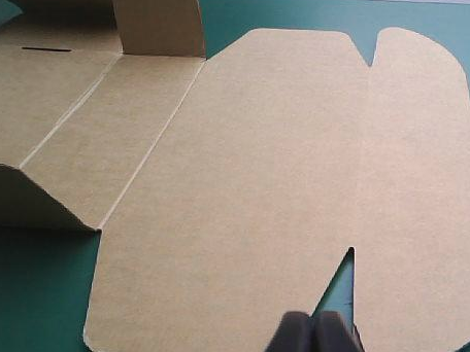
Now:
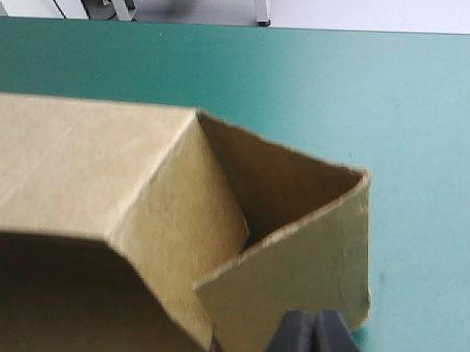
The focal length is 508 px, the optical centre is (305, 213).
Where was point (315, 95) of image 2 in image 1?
[321, 31]
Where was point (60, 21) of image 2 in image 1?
out of view
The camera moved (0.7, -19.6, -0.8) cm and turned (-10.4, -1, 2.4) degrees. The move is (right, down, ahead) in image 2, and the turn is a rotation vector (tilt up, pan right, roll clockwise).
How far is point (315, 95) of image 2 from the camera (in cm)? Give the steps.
Same point in image 1: (321, 31)
Lens distortion: small
Corrected for the turn = (321, 31) rotated by (10.4, 1, -2.4) degrees = (321, -83)
Shift in y = -83 - 95 = -178 px
Pixels from centre = -83 - 213 = -296 px
Depth = (focal length * move down - pixels from centre * move ahead) / shift = (508 * (-19.6) - (-296) * (-0.8)) / (-178) = (-9956.8 - 236.8) / (-178) = -10193.6 / (-178) = 57.3 cm
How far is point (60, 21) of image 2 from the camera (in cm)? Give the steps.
Same point in image 1: out of view, so can't triangulate
Depth: about 69.0 cm
